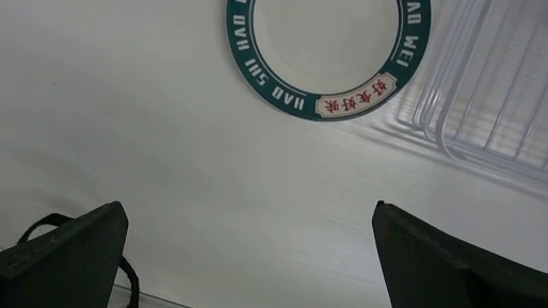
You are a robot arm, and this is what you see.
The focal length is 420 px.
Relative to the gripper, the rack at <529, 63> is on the right.
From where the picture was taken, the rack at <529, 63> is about 391 millimetres away.
